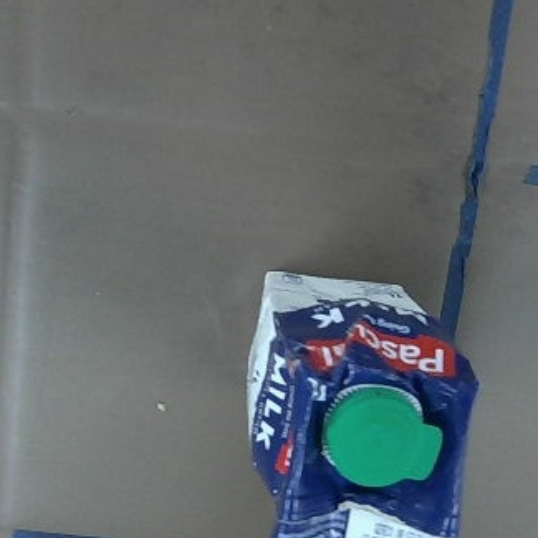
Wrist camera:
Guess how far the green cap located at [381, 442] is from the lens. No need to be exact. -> 24 centimetres
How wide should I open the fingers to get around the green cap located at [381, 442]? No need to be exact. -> 4 centimetres
